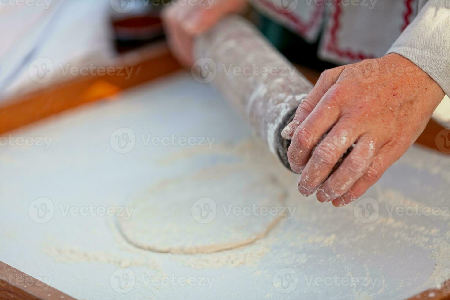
From the camera, how far is the wooden rolling pin at pixel (253, 79) in cm? Just the number.
84.8
Checking: how far is the circular dough outline from my camera right now in cm? Just the number.
76.1
Next: overall length of the circular dough outline. Report lengths in cm. Just the number.
18.3
